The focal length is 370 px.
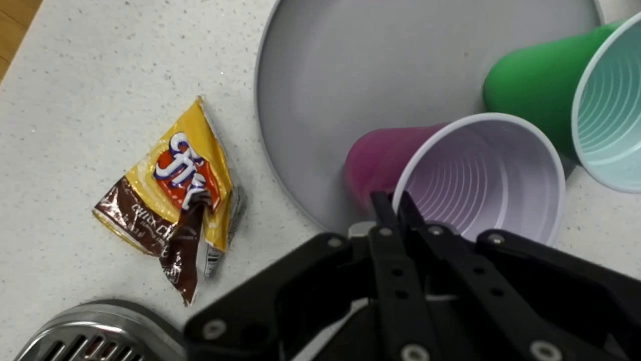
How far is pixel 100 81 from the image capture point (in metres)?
0.28

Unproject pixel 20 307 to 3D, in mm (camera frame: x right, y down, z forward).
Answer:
(-274, 119, 330)

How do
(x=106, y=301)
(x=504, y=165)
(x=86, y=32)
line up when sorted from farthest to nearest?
(x=106, y=301) > (x=86, y=32) > (x=504, y=165)

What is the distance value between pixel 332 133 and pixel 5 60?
25.1cm

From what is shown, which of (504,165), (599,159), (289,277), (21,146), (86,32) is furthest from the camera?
(21,146)

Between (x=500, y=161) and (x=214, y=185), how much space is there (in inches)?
7.12

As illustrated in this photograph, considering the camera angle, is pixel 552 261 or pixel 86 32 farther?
pixel 86 32

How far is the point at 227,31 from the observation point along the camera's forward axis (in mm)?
270

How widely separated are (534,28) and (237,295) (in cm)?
29.0

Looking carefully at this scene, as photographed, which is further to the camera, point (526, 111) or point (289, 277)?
point (526, 111)

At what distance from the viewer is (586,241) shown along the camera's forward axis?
335 millimetres

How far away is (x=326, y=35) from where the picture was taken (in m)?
0.27

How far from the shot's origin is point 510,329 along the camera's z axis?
0.07 m

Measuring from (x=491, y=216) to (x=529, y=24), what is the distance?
0.16 metres

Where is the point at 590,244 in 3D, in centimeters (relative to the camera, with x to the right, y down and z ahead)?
(24.5, 6.3, 33.6)

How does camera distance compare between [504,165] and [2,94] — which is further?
[2,94]

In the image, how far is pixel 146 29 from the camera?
0.27 meters

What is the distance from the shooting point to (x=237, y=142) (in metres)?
0.29

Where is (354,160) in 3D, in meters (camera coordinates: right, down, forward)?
(0.023, -0.011, 0.270)

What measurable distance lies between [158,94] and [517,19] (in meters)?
0.28

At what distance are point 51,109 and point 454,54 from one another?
311 millimetres

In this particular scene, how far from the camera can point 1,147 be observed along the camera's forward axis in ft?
0.94

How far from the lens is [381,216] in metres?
0.14
